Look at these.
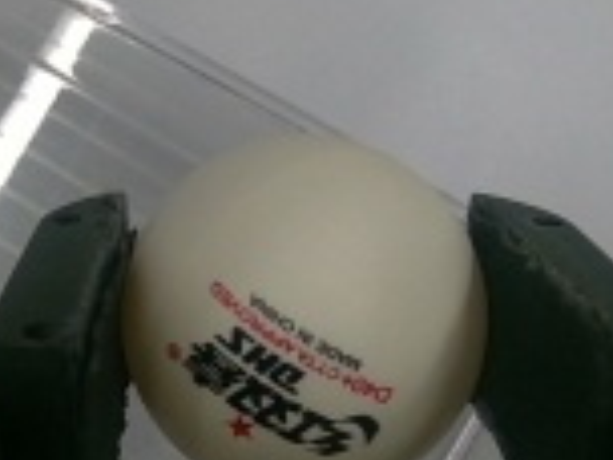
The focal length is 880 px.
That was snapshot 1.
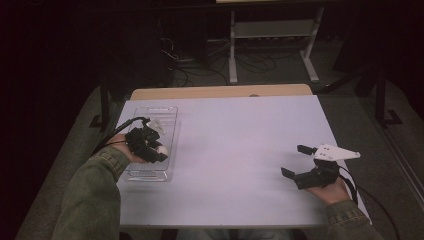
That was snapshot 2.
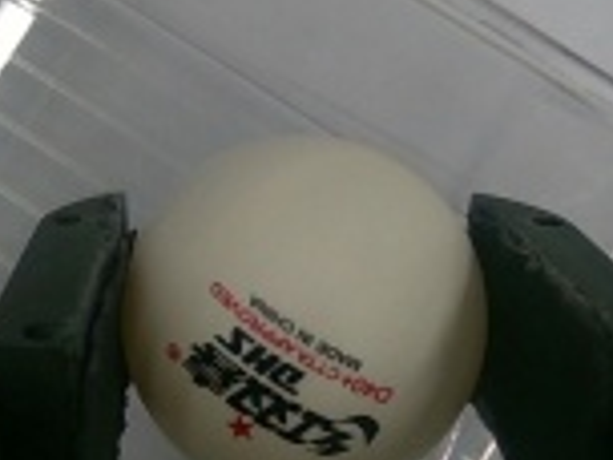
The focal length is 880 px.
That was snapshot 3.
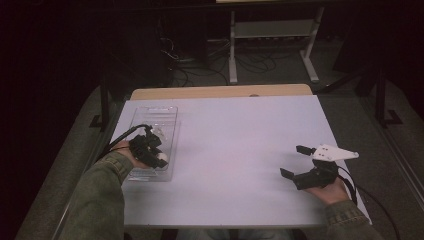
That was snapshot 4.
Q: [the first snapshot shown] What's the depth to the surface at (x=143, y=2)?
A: about 207 mm
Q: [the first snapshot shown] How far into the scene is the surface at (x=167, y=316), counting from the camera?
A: about 85 mm
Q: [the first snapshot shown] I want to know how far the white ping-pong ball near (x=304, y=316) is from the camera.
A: about 82 mm
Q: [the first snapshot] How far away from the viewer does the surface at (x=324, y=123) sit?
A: about 206 mm
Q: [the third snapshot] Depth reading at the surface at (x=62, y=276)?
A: about 83 mm
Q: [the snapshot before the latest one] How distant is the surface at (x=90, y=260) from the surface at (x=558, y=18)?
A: about 113 mm
